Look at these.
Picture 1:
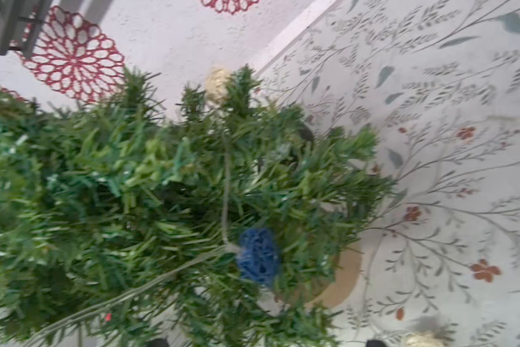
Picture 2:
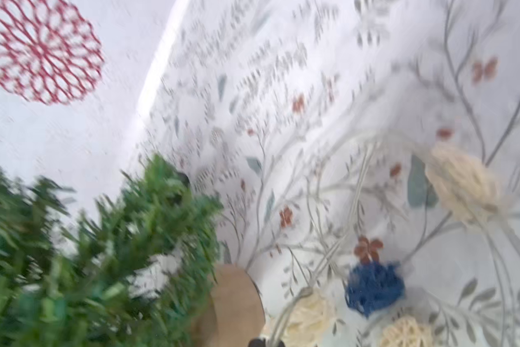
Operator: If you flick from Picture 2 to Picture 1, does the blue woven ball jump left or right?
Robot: left
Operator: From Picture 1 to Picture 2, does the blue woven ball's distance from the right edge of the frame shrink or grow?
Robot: shrink
